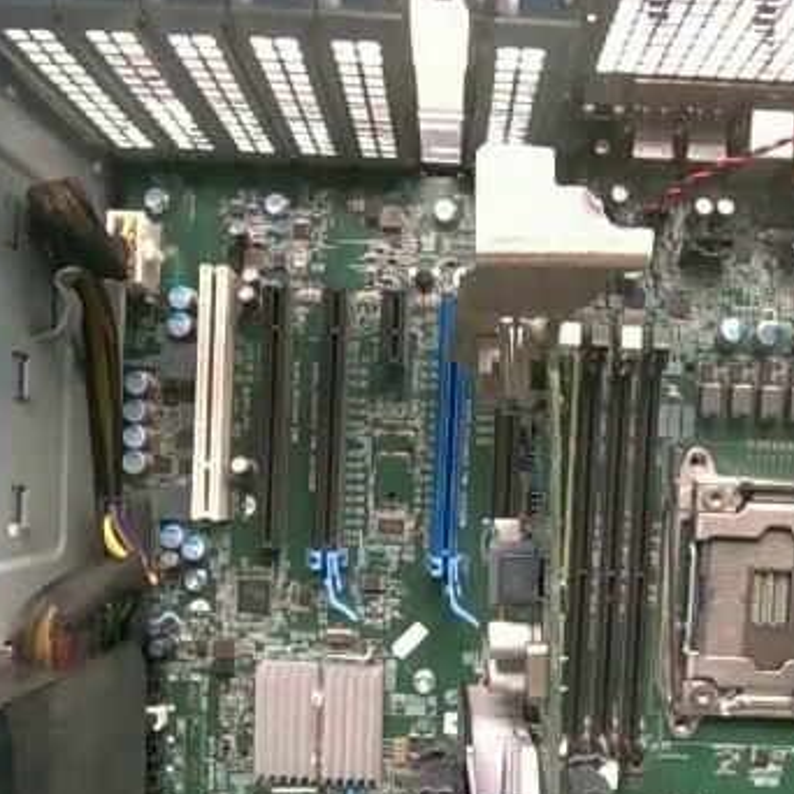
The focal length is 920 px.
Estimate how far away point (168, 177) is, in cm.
31.6
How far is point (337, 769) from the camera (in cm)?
32.0
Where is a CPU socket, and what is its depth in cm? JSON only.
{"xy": [764, 597], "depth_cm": 32.1}
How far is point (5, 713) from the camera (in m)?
0.211
